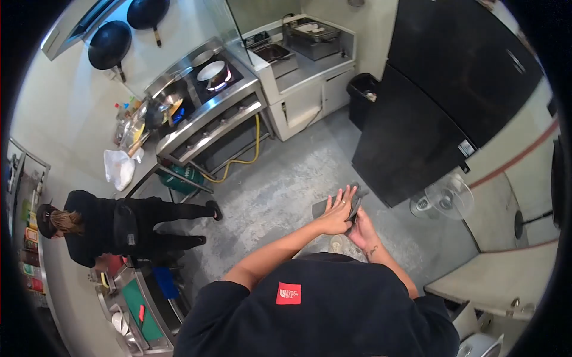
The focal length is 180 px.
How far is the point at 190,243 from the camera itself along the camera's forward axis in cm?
157.2

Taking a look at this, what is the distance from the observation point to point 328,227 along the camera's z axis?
1.337 feet

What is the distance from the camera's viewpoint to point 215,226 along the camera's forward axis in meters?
1.550

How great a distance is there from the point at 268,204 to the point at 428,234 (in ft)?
4.829

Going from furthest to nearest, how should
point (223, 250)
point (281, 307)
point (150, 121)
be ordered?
1. point (223, 250)
2. point (150, 121)
3. point (281, 307)

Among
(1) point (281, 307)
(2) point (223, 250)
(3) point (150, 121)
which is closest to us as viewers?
(1) point (281, 307)

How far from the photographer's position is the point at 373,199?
4.473 ft

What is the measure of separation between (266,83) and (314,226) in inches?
36.58

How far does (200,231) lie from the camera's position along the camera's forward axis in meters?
1.570

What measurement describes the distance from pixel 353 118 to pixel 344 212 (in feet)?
4.323

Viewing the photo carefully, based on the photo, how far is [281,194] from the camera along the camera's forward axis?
1554 mm

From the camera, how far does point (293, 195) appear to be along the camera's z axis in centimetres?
153.0

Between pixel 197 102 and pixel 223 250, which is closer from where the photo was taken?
pixel 197 102

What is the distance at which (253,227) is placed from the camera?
1.497m

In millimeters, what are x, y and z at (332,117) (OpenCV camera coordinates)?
(484, -678, 1781)

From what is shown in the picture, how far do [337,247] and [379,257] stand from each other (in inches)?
35.93

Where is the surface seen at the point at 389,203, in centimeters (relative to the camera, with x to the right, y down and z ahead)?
(84.7, 17.6, 132.3)

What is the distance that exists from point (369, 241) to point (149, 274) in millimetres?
1512

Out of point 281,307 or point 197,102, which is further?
point 197,102

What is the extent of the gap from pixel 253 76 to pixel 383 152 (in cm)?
111.5

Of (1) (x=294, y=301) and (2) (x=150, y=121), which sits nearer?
(1) (x=294, y=301)

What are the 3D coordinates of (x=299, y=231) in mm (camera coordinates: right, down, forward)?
(30, 112, 401)

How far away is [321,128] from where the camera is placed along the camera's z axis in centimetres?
171.1
